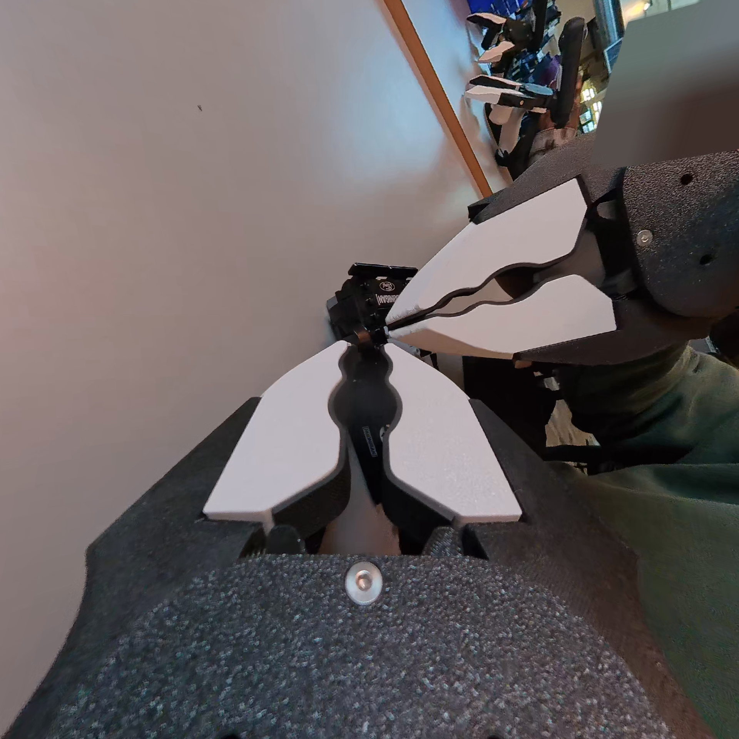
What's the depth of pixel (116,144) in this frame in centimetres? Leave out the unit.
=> 11
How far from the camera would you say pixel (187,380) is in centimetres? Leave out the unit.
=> 11
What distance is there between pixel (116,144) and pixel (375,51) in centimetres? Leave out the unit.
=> 33
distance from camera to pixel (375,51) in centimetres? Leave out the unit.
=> 31
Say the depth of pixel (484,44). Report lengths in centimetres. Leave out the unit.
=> 79
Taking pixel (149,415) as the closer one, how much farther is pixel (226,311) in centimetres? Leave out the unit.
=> 3
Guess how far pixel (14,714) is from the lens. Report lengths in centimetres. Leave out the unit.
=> 7
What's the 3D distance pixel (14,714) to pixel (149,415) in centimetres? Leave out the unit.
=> 7
